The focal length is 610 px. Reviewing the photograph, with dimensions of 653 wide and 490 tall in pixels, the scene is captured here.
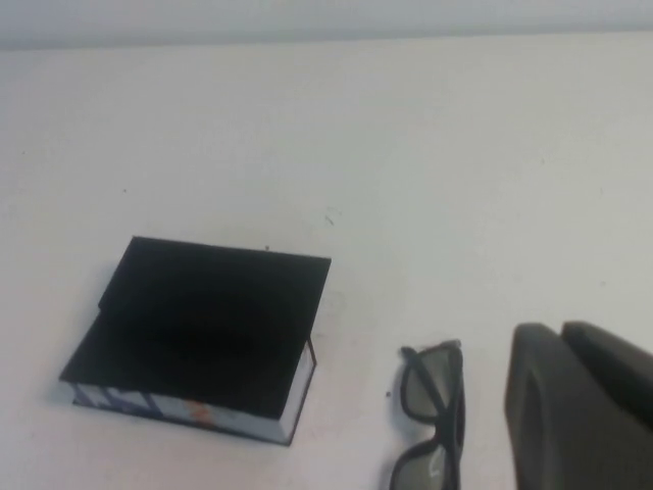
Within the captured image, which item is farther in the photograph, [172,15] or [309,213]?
[172,15]

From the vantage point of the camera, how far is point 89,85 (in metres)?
0.749

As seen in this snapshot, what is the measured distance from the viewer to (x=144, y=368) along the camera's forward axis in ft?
1.393

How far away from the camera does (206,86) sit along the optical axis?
0.717 m

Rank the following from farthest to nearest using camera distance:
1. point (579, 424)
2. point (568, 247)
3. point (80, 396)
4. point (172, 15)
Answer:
point (172, 15) → point (568, 247) → point (80, 396) → point (579, 424)

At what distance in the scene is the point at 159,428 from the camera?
433 millimetres

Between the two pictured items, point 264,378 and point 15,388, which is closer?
point 264,378

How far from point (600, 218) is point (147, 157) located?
0.436 metres

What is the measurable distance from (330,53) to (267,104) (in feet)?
0.371

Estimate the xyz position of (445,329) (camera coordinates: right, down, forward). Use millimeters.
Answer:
(95, 57, 456)

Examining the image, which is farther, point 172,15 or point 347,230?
point 172,15

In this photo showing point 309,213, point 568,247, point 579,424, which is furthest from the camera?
point 309,213

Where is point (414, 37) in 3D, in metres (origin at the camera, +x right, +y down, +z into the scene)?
(0.115, -0.254, 0.730)

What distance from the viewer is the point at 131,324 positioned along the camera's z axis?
0.449 m

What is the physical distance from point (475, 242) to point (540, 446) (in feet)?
1.391

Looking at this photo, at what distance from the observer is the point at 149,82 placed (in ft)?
2.421

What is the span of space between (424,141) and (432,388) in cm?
28.3

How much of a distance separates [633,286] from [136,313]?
36.9 centimetres

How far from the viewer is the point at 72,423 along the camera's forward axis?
44.5 cm

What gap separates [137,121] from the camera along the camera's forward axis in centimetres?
68.6

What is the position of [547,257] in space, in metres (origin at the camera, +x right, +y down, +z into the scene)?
(0.182, 0.005, 0.489)

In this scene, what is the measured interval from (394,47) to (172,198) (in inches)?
12.68

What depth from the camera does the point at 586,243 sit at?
1.619 feet
